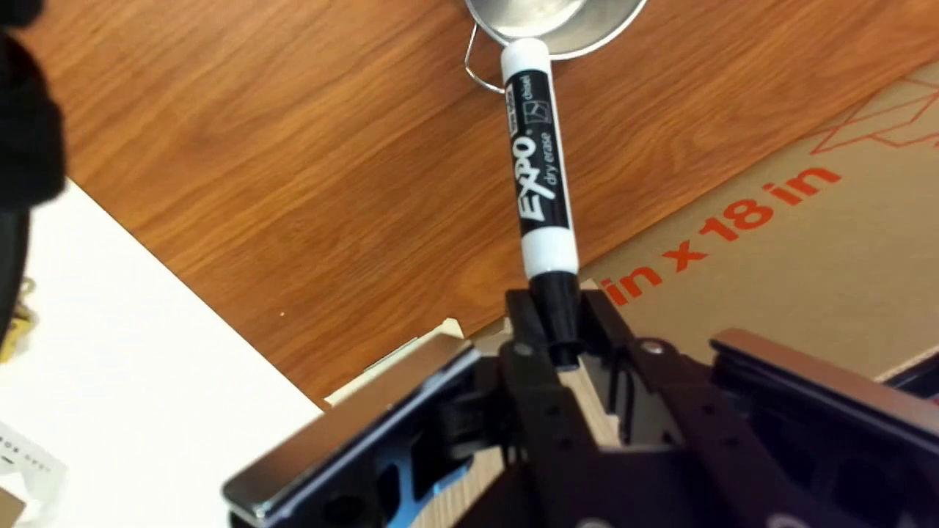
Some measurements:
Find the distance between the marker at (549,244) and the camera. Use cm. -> approx. 16.8 centimeters
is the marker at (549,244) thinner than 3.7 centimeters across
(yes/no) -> yes
